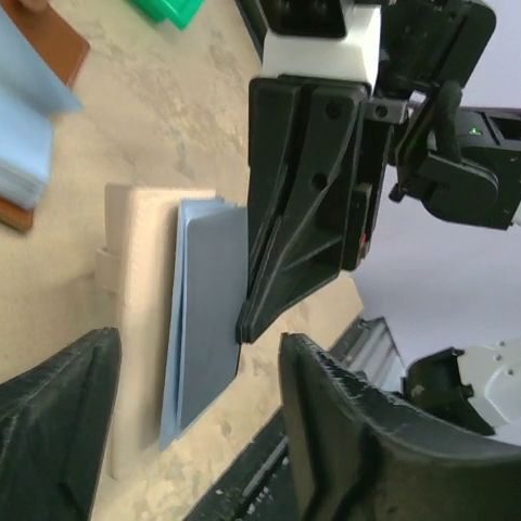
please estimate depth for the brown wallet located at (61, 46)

About 318 millimetres.

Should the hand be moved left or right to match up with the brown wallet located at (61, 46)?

Left.

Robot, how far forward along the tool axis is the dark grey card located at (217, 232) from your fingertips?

About 51 millimetres.

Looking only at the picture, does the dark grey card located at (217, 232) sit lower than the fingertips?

No.

